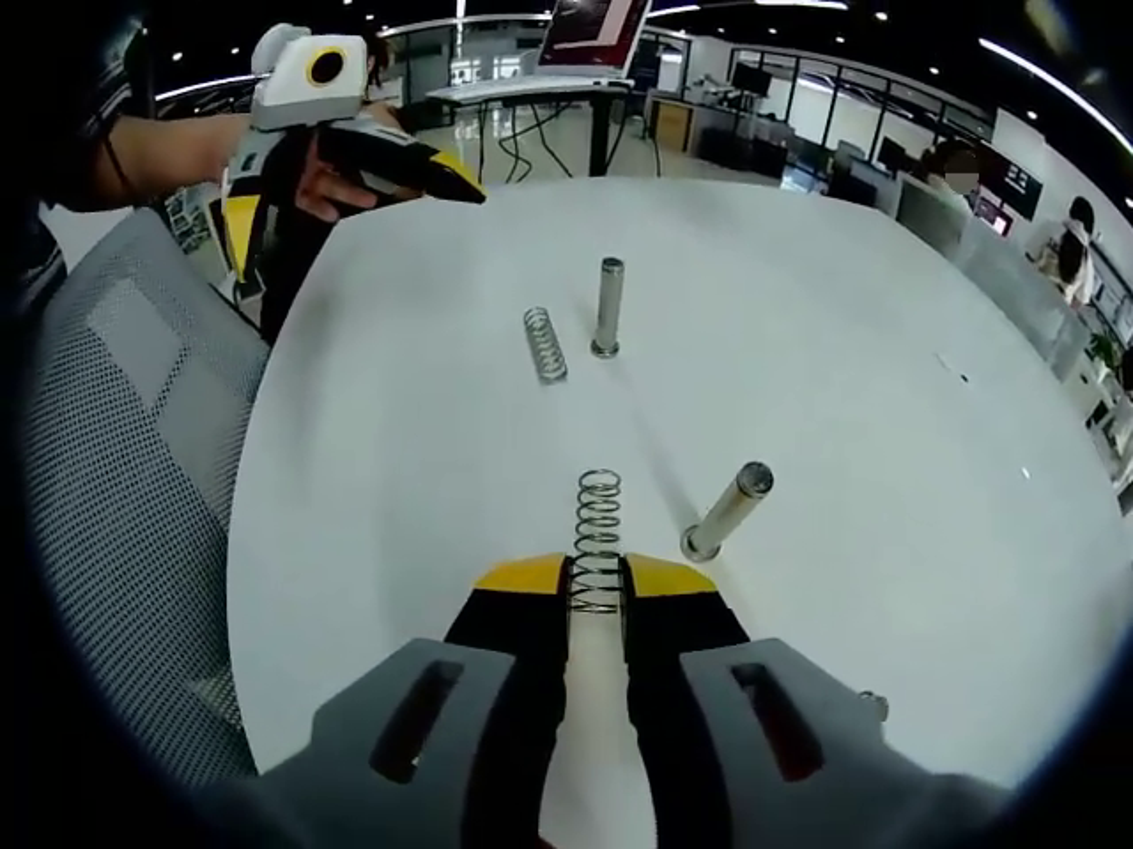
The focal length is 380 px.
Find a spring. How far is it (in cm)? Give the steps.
Location: (592, 512)
Edge pixels: (574, 541), (618, 541)
Size in pixels = 618 - 574 = 44 px
Actual size ≈ 1.8 cm
Distance from the camera = focal length · actual size / size in pixels = 380 · 1.8 / 44 = 15.5 cm
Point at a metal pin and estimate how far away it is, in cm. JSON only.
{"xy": [604, 345], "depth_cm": 22.5}
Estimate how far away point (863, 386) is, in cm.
22.3
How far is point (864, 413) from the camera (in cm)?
20.4
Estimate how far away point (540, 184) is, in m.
0.49
